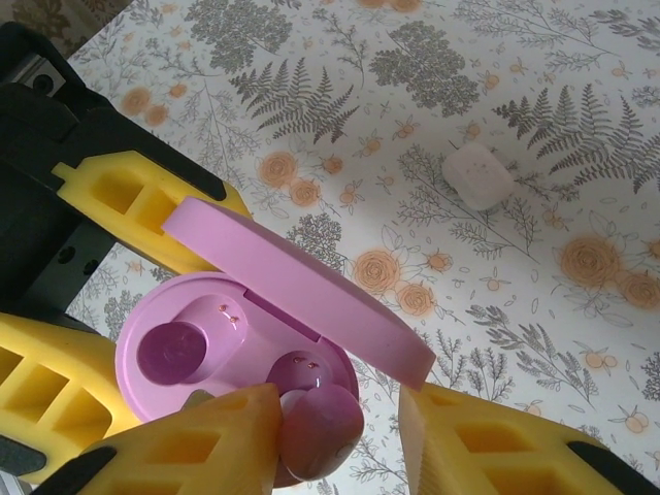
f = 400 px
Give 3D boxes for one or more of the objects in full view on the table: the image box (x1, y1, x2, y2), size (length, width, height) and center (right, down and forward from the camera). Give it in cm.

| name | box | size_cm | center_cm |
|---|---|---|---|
| white square object | [442, 143, 515, 210] | [5.7, 4.3, 2.2] | [12.8, -5.9, 35.1] |

